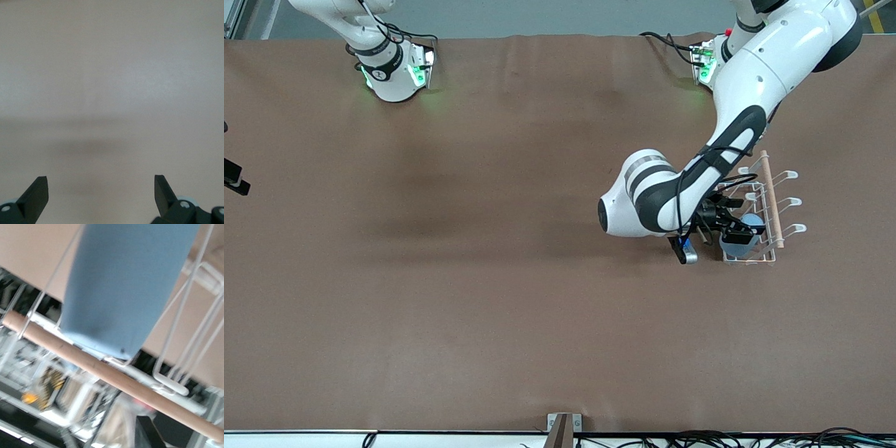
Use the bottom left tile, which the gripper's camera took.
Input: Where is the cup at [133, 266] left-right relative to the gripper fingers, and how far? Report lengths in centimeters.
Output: 4.4 centimeters to the right
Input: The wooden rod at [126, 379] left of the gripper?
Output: nope
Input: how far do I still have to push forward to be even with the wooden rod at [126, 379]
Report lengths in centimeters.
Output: 6.7 centimeters
